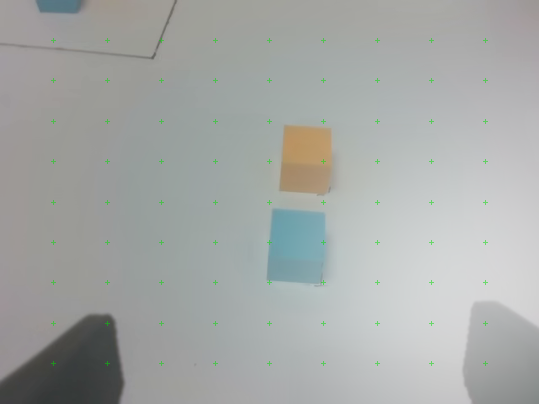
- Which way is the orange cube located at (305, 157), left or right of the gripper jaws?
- Confirmed: right.
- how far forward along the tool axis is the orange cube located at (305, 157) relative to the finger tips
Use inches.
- About 12 inches, forward only.
